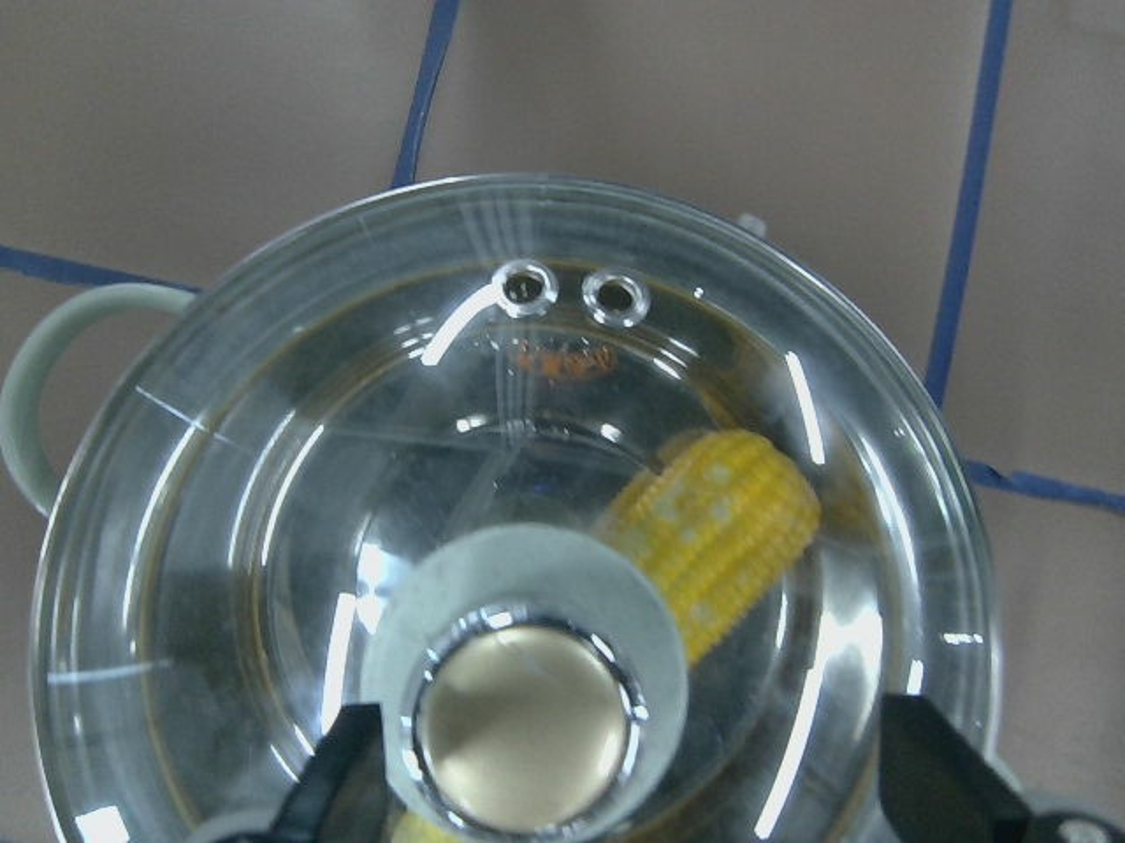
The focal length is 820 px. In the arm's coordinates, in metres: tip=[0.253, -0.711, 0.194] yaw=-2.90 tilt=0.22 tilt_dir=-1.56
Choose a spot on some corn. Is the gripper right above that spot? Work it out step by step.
Corn: pixel (716, 525)
Spot straight below the gripper: (626, 715)
Offset right in the image ≈ 0.038 m
Offset up in the image ≈ 0.034 m
Image right, in the arm's axes = (cos(yaw), sin(yaw)) = (cos(-2.90), sin(-2.90)) = (-0.971, -0.239)
Image up, in the arm's axes = (-sin(yaw), cos(yaw)) = (0.239, -0.971)
Move = offset right * image right + offset up * image up = 0.038 * (-0.971, -0.239) + 0.034 * (0.239, -0.971) = (-0.029, -0.042) m
Goal = tip + move = (0.253, -0.711) + (-0.029, -0.042) = (0.224, -0.753) m
Length of the move = sqrt((-0.029)^2 + (-0.042)^2) = 0.051 m
Lined up (within 0.02 m)? 0.051 >= 0.02, so no
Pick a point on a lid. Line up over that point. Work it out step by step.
Lid: pixel (545, 422)
Spot straight below the gripper: (626, 715)
Offset right in the image ≈ -0.011 m
Offset up in the image ≈ 0.072 m
Image right, in the arm's axes = (cos(yaw), sin(yaw)) = (cos(-2.90), sin(-2.90)) = (-0.971, -0.239)
Image up, in the arm's axes = (-sin(yaw), cos(yaw)) = (0.239, -0.971)
Move = offset right * image right + offset up * image up = -0.011 * (-0.971, -0.239) + 0.072 * (0.239, -0.971) = (0.028, -0.067) m
Goal = tip + move = (0.253, -0.711) + (0.028, -0.067) = (0.281, -0.778) m
Length of the move = sqrt(0.028^2 + (-0.067)^2) = 0.073 m
Lined up already (within 0.02 m)? 0.073 >= 0.02, so no
